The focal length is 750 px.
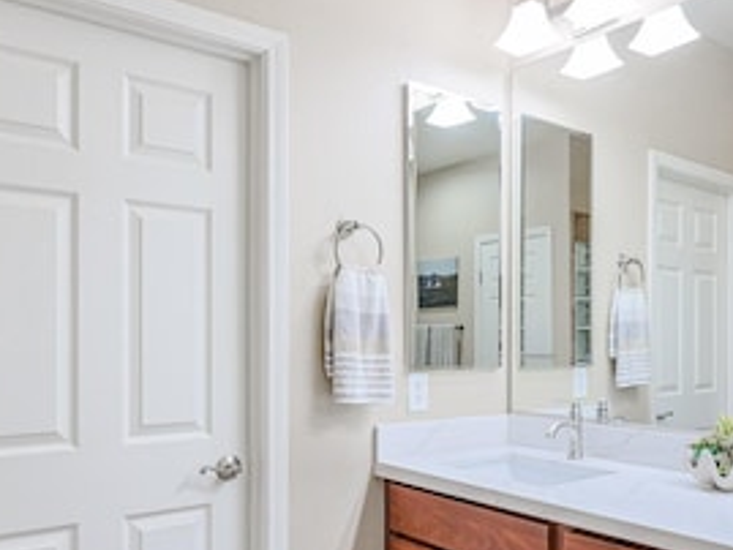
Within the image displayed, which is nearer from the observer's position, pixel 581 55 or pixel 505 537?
pixel 505 537

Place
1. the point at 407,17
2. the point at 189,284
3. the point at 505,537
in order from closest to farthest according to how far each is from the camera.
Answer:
1. the point at 505,537
2. the point at 189,284
3. the point at 407,17

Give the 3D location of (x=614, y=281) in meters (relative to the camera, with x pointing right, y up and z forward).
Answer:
(0.76, -0.02, 2.19)

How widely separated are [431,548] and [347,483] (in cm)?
31

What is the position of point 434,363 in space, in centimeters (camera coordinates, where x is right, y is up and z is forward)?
(22, -28, 227)

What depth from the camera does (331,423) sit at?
2047mm

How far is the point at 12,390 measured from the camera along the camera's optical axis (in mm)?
1699

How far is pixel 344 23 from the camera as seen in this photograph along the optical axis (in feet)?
7.13

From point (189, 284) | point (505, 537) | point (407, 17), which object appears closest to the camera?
point (505, 537)

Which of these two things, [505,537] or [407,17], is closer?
[505,537]

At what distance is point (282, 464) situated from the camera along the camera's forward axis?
1946mm

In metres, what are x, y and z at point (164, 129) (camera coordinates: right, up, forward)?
(-0.47, 0.34, 1.93)

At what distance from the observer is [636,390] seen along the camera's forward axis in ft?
6.92

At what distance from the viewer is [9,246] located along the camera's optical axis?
172 centimetres

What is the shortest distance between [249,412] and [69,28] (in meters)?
0.98

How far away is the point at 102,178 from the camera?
1830mm

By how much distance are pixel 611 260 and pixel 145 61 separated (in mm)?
1368

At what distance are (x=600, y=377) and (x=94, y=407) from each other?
4.60 feet

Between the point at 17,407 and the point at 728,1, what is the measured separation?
196cm

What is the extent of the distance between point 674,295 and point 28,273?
1.62 m

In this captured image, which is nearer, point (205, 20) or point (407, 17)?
point (205, 20)

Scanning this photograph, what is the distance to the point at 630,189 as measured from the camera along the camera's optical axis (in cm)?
217

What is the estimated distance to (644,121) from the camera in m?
2.14
